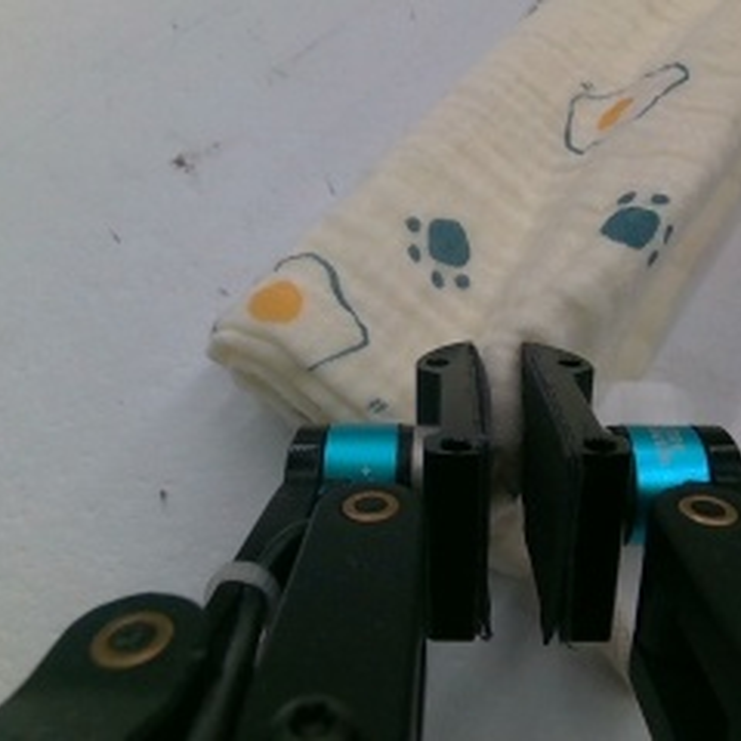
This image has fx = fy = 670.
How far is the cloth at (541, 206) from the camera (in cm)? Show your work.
Physical size ≈ 7.2 cm
Endpoints: (415, 131), (685, 293)
Apparent size = √((685 - 415)² + (293 - 131)²) = 315 px
Distance = focal length · physical size / apparent size = 670 · 7.2 / 315 = 15.3 cm
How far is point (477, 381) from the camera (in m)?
0.096
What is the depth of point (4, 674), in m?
0.109
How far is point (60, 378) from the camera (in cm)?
13.8
